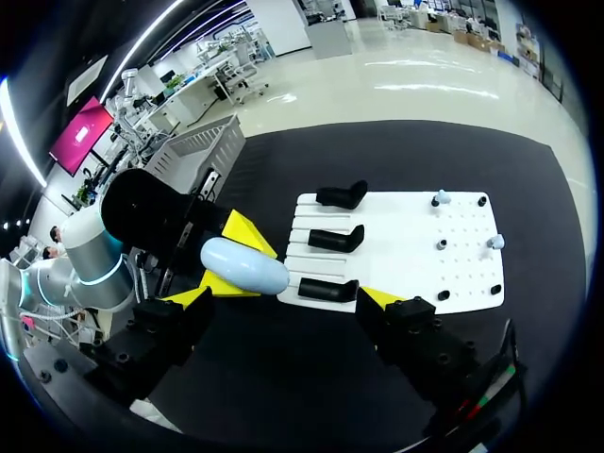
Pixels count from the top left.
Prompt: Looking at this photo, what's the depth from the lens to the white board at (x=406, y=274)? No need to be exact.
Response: The estimated depth of the white board at (x=406, y=274) from the camera is 19 cm.

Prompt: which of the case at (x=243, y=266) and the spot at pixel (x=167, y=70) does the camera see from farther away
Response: Between the case at (x=243, y=266) and the spot at pixel (x=167, y=70), the one lying at greater depth is the spot at pixel (x=167, y=70).

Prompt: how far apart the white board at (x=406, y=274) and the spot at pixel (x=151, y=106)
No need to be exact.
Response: A string stretched from the white board at (x=406, y=274) to the spot at pixel (x=151, y=106) would measure 474 cm.

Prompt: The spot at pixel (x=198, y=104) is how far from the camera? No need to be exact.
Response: The spot at pixel (x=198, y=104) is at a depth of 310 cm.

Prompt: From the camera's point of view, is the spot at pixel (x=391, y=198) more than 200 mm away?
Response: yes

